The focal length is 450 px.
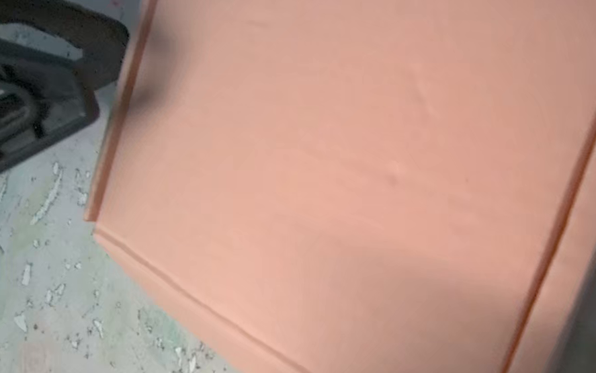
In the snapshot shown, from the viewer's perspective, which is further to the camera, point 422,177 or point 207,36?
point 207,36

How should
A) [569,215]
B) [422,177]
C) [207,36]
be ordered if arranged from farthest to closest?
[207,36]
[422,177]
[569,215]

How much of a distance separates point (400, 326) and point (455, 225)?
0.02m

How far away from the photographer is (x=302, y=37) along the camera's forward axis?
12.9 cm

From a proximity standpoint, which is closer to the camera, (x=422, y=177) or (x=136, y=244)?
(x=422, y=177)

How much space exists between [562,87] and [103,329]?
0.22 meters

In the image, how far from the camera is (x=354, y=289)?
104mm

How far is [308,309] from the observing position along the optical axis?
4.38 inches

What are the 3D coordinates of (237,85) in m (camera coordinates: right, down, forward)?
(-0.015, -0.026, 0.142)

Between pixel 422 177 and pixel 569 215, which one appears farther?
pixel 422 177

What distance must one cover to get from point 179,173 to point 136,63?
0.04 meters

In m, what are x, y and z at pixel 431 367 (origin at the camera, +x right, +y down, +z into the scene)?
(0.028, 0.036, 0.089)

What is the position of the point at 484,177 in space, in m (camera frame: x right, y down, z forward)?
(0.039, -0.002, 0.089)

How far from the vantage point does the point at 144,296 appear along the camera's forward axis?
21.7cm

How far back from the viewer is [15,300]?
11.64 inches

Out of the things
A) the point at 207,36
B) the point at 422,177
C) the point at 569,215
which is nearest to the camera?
the point at 569,215

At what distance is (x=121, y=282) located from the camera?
230 millimetres

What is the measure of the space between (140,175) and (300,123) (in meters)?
0.07

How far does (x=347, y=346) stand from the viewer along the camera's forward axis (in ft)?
0.34

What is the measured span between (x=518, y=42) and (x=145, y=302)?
18.5 cm

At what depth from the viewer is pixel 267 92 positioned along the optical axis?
0.13 m

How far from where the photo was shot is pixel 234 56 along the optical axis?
5.70 inches
